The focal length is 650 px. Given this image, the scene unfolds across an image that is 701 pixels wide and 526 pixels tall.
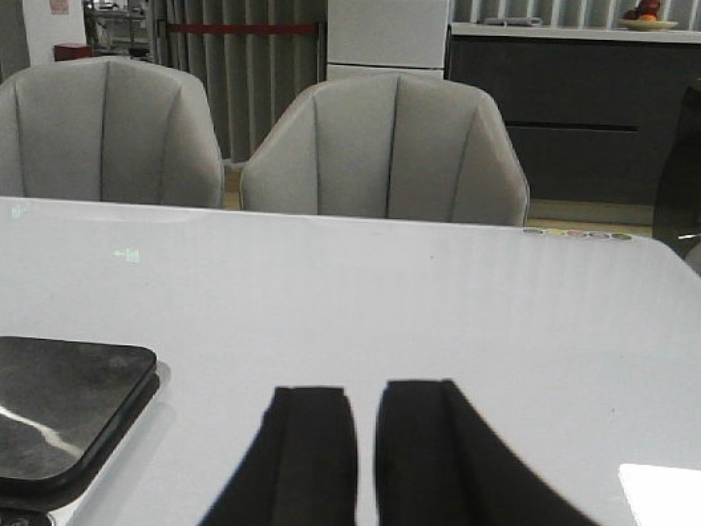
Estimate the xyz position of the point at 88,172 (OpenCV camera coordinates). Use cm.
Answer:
(-48.5, -16.8, 121.4)

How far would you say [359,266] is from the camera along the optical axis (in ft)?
2.404

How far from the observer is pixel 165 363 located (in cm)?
52.1

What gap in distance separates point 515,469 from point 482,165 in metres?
1.017

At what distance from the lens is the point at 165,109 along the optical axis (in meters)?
1.158

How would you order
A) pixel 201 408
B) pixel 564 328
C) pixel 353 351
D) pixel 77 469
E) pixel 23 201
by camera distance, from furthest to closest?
pixel 23 201 > pixel 564 328 > pixel 353 351 > pixel 201 408 > pixel 77 469

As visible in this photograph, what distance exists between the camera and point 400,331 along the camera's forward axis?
1.940 feet

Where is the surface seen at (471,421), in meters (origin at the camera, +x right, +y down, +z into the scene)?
(0.021, 0.028, 0.115)

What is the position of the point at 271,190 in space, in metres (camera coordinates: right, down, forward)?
(-0.134, -0.123, 1.104)

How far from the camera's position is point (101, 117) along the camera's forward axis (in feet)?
3.955

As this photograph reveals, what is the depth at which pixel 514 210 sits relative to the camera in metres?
1.041

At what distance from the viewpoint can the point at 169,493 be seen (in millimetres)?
390

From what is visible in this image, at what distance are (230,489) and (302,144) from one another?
42.32 inches

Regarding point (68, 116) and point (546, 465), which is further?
point (68, 116)

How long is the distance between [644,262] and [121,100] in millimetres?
914

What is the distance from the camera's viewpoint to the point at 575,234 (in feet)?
2.831

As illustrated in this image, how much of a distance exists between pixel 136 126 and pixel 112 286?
603mm

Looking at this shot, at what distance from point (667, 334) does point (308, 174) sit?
0.696 m

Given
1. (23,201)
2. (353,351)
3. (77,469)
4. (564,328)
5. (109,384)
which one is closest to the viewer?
(77,469)

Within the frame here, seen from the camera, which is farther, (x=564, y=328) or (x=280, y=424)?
(x=564, y=328)

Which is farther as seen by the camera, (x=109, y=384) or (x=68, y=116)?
(x=68, y=116)

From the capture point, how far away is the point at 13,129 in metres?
1.163

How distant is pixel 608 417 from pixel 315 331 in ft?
0.814
